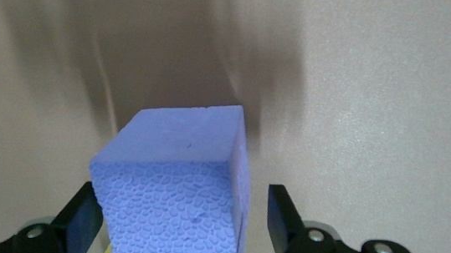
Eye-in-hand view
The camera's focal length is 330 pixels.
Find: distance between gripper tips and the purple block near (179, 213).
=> Close to 4.2 centimeters.
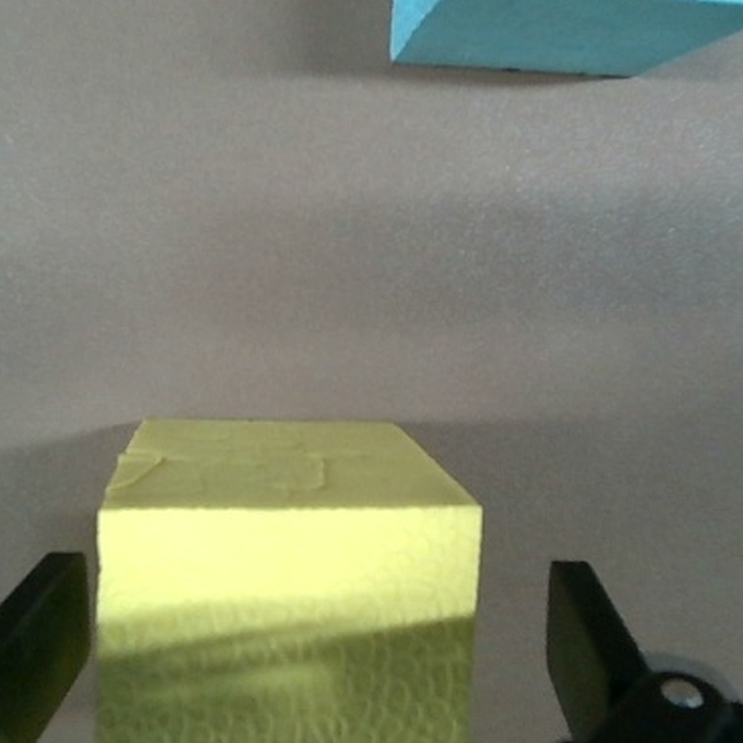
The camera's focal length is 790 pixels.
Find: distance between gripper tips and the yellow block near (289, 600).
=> Close to 4.5 centimeters.
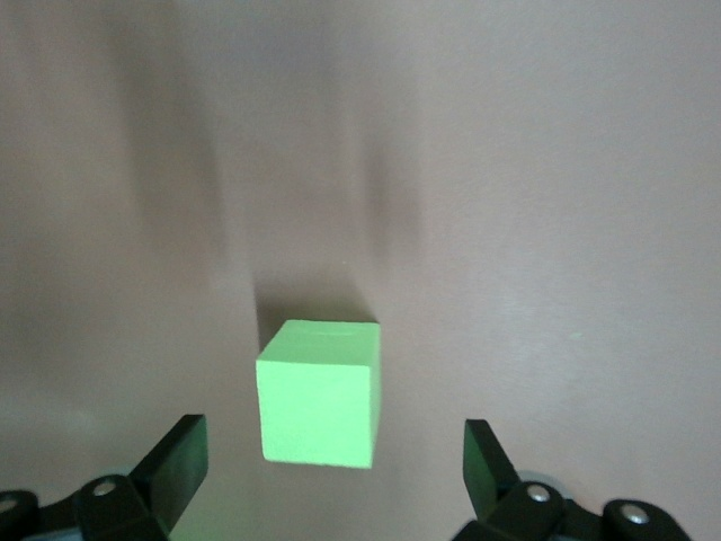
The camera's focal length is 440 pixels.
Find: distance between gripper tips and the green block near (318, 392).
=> Close to 4.9 centimeters.
